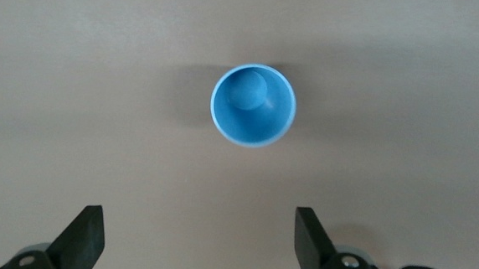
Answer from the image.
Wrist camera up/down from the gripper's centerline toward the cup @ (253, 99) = up
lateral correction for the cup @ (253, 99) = right
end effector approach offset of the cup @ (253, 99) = 25.6 centimetres
